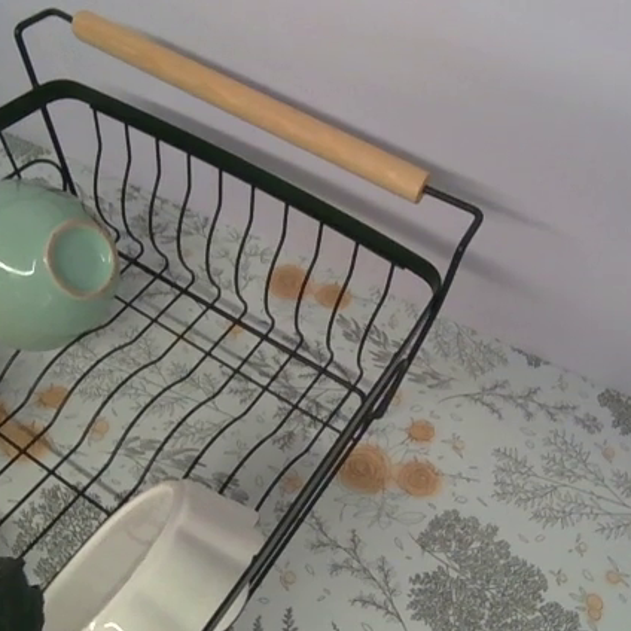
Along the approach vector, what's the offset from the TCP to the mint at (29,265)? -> approx. 0.313 metres
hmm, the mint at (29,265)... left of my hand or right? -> left
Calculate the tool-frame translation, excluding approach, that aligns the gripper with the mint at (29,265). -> left by 0.202 metres, then down by 0.046 metres
